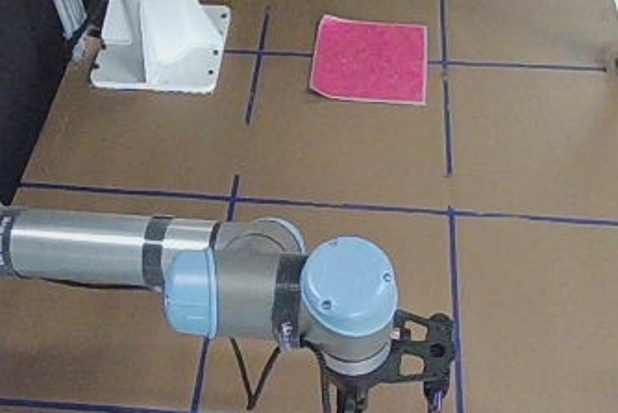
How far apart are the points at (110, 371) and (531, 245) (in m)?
0.73
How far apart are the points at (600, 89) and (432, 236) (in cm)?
52.6
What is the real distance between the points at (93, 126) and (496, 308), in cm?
83.9
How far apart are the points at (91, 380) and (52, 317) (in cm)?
13.7
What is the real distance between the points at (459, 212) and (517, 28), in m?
0.54
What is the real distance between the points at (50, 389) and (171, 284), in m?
0.59
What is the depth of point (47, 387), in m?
1.04
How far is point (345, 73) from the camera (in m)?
1.45
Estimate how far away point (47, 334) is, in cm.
109.3
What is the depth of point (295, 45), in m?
1.50
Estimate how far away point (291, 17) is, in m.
1.55
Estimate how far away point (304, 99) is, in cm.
140.0
